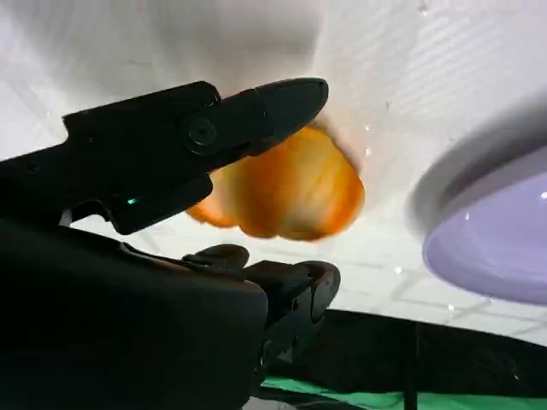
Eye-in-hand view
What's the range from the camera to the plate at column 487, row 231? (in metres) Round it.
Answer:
Maybe 0.22 m.
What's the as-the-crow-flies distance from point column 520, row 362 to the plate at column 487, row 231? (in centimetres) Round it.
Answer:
Around 68 cm, point to point.
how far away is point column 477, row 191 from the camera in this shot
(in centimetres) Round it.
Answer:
Estimated at 15 cm.
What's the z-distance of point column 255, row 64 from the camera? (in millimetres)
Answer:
I'd say 137 mm.
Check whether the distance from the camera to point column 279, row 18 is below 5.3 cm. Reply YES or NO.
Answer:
NO
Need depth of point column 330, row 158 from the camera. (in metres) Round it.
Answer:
Looks like 0.16 m.
